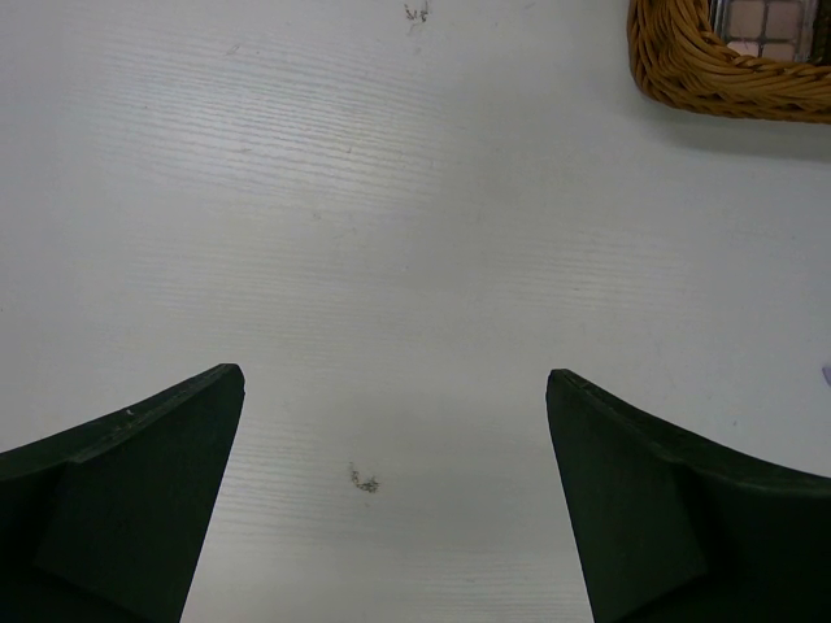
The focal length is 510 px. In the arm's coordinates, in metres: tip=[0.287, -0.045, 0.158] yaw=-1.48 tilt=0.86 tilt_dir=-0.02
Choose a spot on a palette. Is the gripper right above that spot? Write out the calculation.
Palette: pixel (771, 29)
Spot straight below the gripper: (368, 341)
Offset right in the picture ~ 0.216 m
Offset up in the picture ~ 0.173 m
Picture right, in the arm's axes = (cos(yaw), sin(yaw)) = (cos(-1.48), sin(-1.48)) = (0.091, -0.996)
Picture up, in the arm's axes = (-sin(yaw), cos(yaw)) = (0.996, 0.091)
Move = offset right * picture right + offset up * picture up = 0.216 * (0.091, -0.996) + 0.173 * (0.996, 0.091) = (0.192, -0.199) m
New position = tip + move = (0.287, -0.045) + (0.192, -0.199) = (0.479, -0.244) m
Length of the move = sqrt(0.192**2 + (-0.199)**2) = 0.277 m
Lined up (within 0.02 m)? 0.277 >= 0.02, so no
